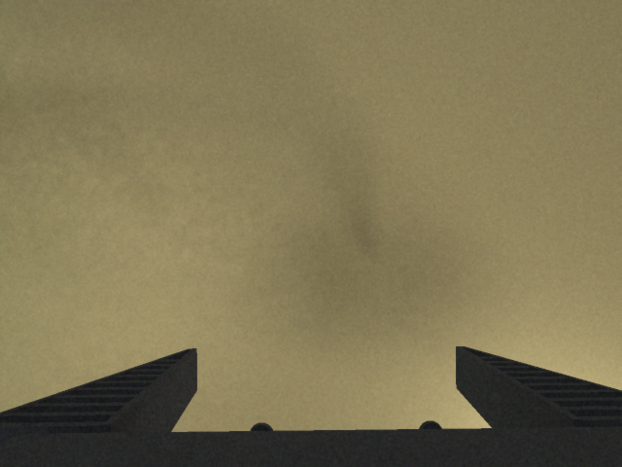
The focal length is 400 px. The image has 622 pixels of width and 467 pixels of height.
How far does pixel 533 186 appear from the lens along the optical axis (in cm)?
19.8

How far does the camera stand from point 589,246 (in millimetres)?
194

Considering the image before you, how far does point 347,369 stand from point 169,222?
0.420ft

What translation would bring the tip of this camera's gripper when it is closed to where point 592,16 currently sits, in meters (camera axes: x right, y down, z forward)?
(0.129, -0.156, 0.040)

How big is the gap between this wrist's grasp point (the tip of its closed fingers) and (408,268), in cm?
7.8

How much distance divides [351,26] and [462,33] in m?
0.056

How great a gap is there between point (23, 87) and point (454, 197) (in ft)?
0.859

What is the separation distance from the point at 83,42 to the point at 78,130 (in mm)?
53

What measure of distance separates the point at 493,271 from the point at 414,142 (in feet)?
0.250

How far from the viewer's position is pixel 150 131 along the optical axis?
0.233 m

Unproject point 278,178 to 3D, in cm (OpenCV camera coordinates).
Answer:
(-1.8, -3.0, 22.0)

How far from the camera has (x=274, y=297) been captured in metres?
0.220

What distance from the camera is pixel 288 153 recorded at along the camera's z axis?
0.719 feet

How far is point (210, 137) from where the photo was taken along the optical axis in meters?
0.227

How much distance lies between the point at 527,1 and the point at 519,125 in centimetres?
6.1

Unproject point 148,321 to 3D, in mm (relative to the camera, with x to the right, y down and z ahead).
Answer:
(-94, 51, 233)

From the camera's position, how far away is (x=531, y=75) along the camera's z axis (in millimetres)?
199

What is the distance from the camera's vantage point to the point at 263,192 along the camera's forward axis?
22.2 cm

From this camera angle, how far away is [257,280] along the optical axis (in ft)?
0.729

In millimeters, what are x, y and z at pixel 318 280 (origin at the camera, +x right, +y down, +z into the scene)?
(4, 25, 216)
